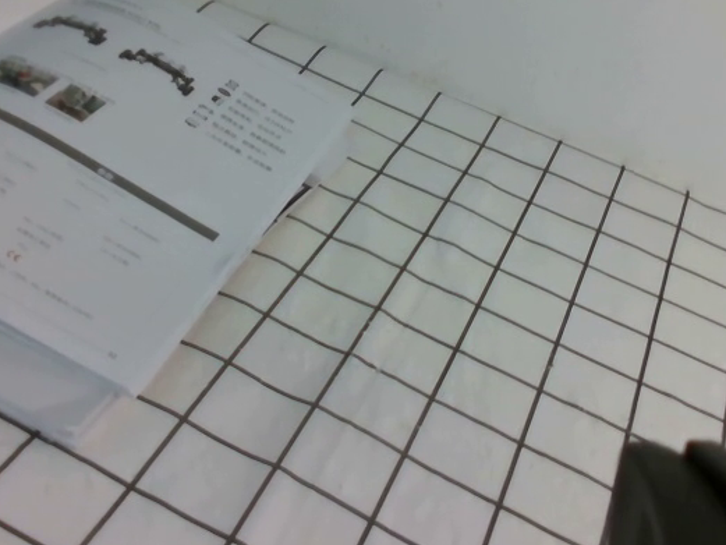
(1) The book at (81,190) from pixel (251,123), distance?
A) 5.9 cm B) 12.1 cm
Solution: B
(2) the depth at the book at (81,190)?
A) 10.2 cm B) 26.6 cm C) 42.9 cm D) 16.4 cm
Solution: C
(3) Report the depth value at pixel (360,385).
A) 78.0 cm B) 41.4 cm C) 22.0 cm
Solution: B
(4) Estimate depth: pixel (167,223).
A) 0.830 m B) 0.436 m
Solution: B
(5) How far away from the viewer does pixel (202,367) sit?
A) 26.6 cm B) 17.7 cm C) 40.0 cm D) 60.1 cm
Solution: C
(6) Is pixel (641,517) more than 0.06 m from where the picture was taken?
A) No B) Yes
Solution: B
